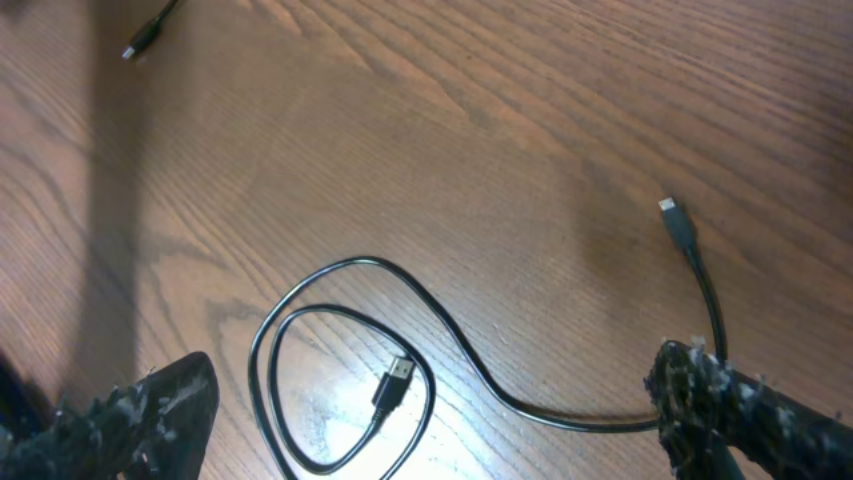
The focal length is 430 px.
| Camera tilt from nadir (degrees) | 20 |
